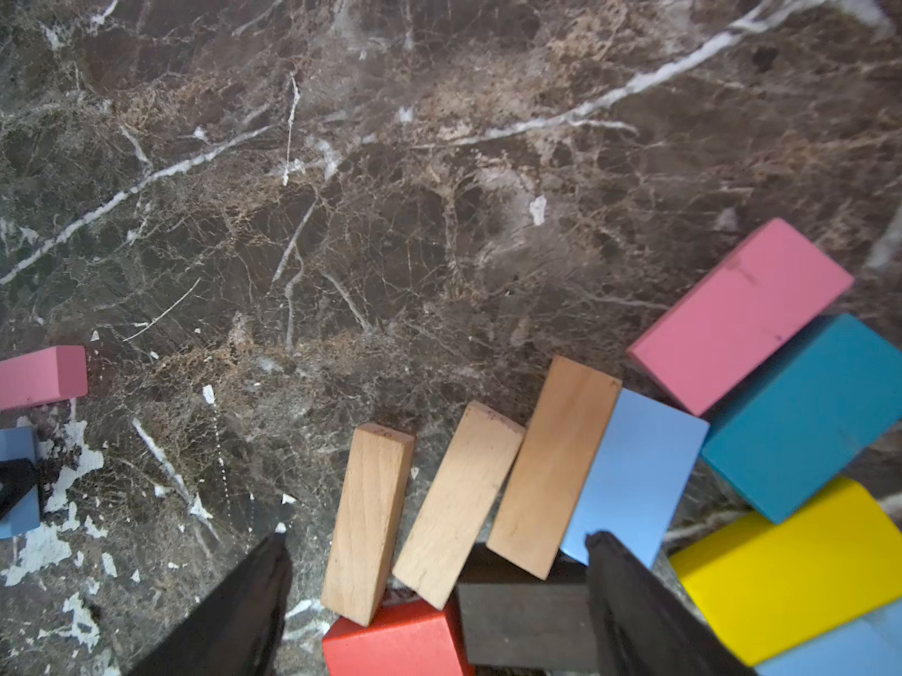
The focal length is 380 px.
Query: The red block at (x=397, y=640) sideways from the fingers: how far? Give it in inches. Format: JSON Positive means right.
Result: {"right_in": -0.7}
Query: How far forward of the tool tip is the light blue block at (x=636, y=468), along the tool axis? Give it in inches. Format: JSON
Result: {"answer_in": 1.6}
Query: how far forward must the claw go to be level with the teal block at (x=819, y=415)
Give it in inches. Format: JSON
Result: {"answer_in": 1.4}
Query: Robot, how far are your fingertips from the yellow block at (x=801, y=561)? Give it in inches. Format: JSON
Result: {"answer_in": 4.6}
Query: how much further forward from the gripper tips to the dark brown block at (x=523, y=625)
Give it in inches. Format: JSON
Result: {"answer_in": 0.8}
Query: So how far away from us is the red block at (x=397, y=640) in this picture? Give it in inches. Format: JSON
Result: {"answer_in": 6.1}
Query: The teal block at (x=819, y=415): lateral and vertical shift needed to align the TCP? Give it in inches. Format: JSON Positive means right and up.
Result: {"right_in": 4.7, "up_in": 0.6}
